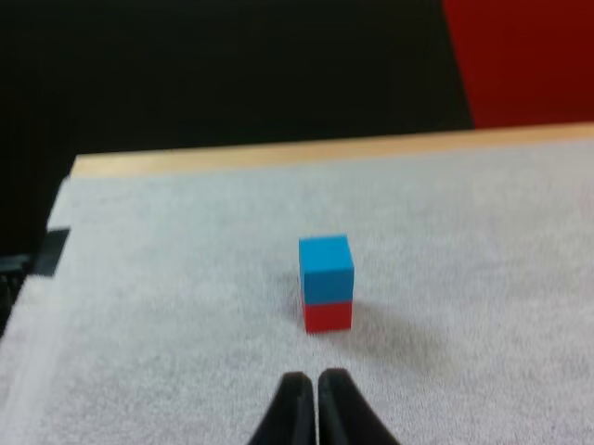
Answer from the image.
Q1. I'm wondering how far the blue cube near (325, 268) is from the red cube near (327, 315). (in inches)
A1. about 2 inches

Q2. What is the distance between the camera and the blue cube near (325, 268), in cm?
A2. about 42 centimeters

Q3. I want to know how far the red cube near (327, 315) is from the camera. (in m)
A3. about 0.46 meters

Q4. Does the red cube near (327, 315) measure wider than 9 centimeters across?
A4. nope

